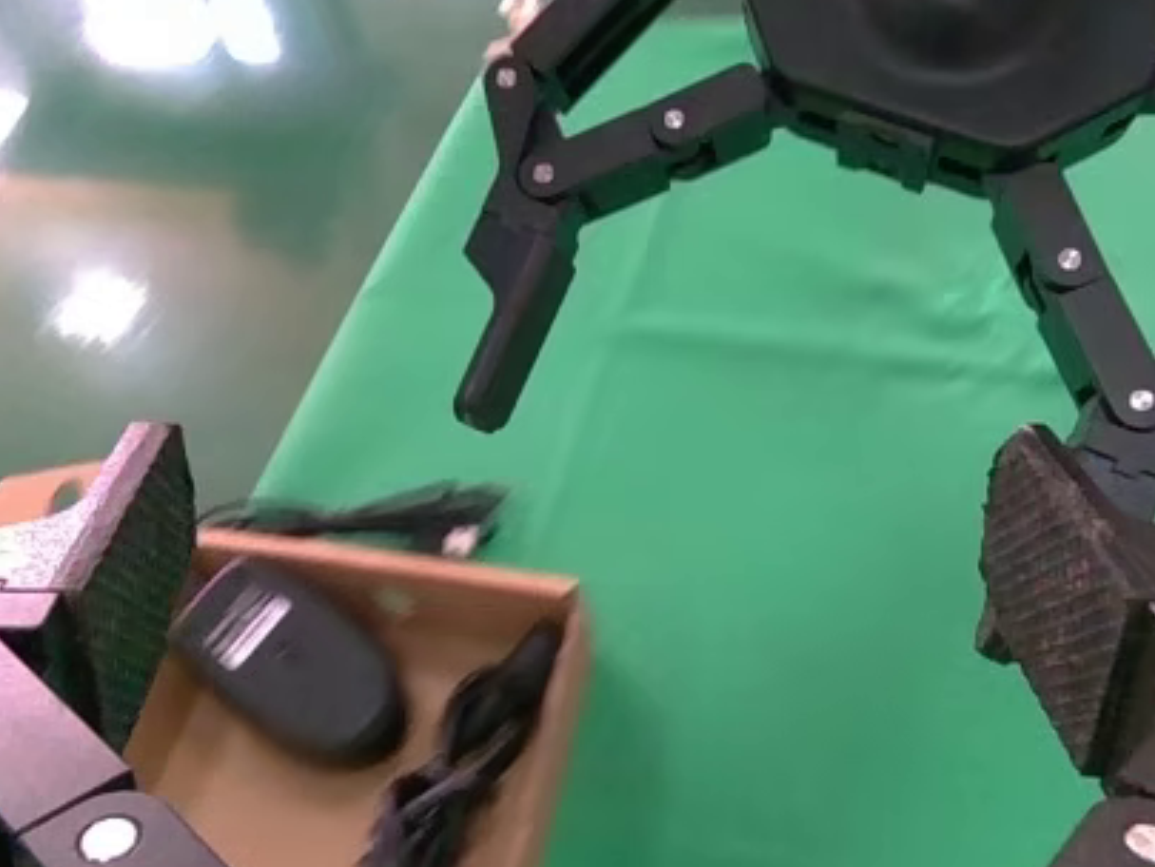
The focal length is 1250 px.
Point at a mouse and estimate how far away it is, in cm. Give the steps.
Position in the image: (286, 657)
Edge pixels: (251, 726), (341, 612)
Size in pixels = √((341 - 251)² + (726 - 612)²) = 145 px
Real size ≈ 5.9 cm
Depth = focal length · real size / size in pixels = 1250 · 5.9 / 145 = 50.9 cm
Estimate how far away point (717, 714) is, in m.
0.498
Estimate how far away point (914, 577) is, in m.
0.523
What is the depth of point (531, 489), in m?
0.589
